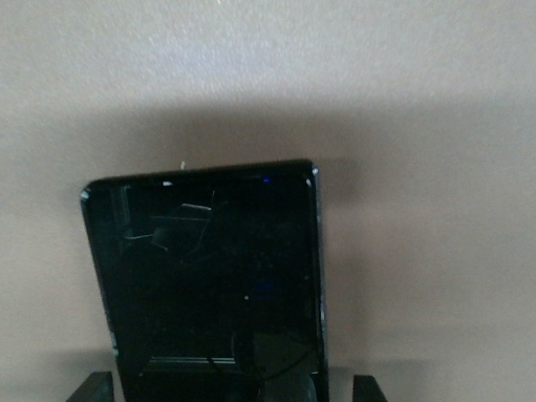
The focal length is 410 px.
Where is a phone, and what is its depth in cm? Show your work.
Pixel: (209, 255)
Endpoints: (111, 333), (324, 323)
Span in pixels = √((324 - 111)² + (333 - 323)²) = 213 px
Actual span ≈ 6.9 cm
Depth = focal length × actual span / span in pixels = 410 × 6.9 / 213 = 13.3 cm
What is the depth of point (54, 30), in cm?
11.6
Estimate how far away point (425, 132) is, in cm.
12.3
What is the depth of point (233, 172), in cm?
11.6
